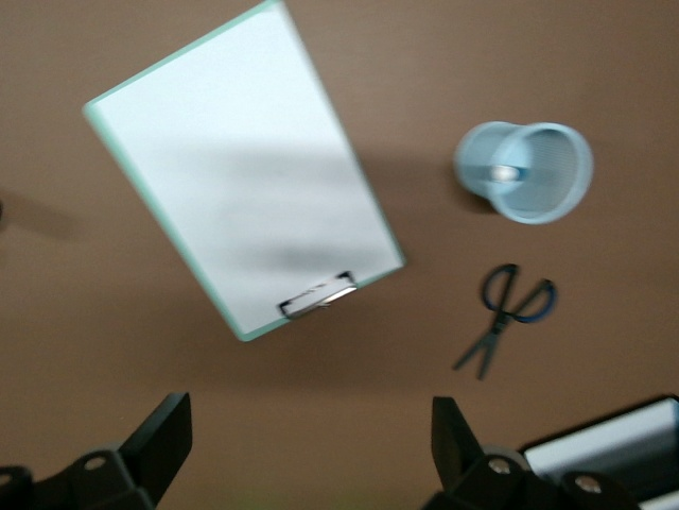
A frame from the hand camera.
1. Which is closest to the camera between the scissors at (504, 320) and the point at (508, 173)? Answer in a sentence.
The point at (508, 173) is closer.
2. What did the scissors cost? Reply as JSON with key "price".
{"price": "can't tell from the photo"}
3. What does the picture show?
A gripper's view of a brown surface with a clipboard holding white paper, a light blue mesh cup on its side, a pair of scissors and a partly visible black and white object.
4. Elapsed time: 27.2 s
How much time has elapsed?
27.2 seconds have elapsed.
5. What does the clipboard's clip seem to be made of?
It seems to be made of shiny metal.
